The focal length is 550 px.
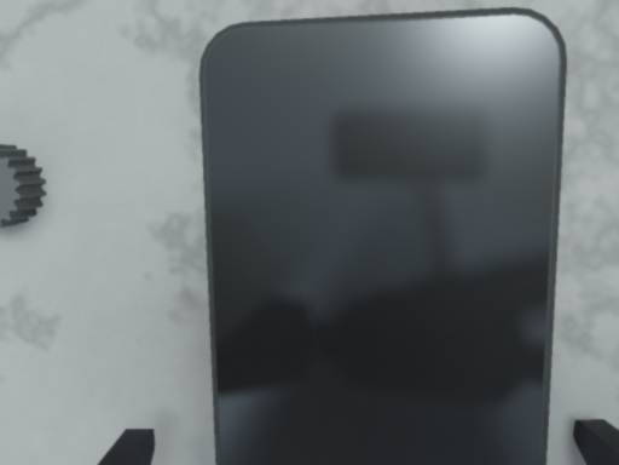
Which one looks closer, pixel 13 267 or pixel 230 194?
pixel 230 194

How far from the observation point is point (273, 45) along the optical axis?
11.9 cm

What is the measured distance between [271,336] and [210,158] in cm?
4.3

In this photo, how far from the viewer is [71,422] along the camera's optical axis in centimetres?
15.1

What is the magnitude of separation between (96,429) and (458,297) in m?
0.10

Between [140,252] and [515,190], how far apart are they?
90mm

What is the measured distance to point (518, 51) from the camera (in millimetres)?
111

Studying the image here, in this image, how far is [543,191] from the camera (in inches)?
4.50

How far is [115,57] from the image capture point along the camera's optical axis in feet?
0.44

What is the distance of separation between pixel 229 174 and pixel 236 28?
1.25 inches

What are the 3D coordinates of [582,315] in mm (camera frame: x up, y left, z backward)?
(-19, -61, -125)

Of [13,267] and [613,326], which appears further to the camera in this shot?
[13,267]

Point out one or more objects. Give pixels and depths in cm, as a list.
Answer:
- phone [383, 236]: 12.1 cm

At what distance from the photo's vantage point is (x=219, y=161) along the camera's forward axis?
0.12 m

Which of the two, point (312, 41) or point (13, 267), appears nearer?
point (312, 41)

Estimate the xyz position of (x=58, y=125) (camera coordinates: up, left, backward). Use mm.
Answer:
(27, 63, -139)

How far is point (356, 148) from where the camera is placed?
11.9 cm

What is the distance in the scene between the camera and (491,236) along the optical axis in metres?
0.12
